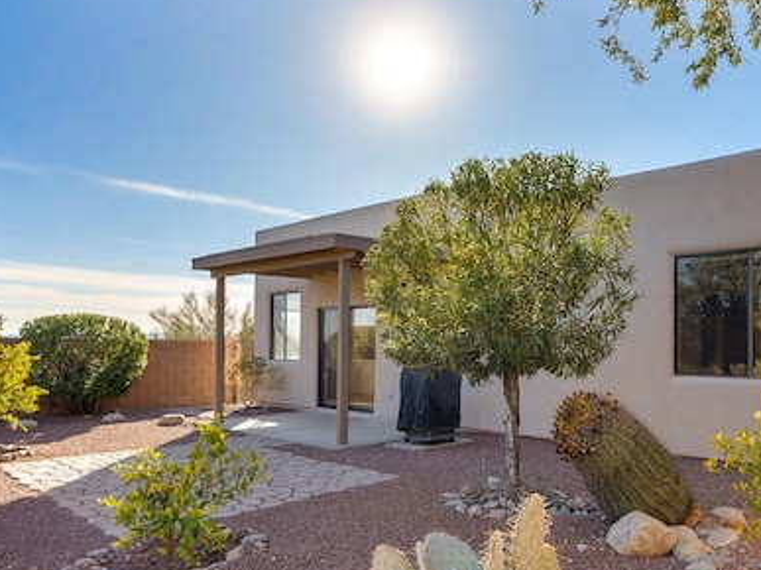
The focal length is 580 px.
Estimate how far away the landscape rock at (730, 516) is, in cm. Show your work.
Endpoints: (710, 512), (748, 522)
Physical size: about 32.5 cm
Apparent size = sqrt((748 - 710)^2 + (522 - 512)^2) = 39 px
Depth = focal length * physical size / apparent size = 580 * 32.5 / 39 = 483.3 cm
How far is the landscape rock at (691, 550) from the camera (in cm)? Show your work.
Endpoints: (673, 555), (712, 548)
Physical size: about 26.8 cm
Apparent size = sqrt((712 - 673)^2 + (555 - 548)^2) = 40 px
Depth = focal length * physical size / apparent size = 580 * 26.8 / 40 = 388.6 cm
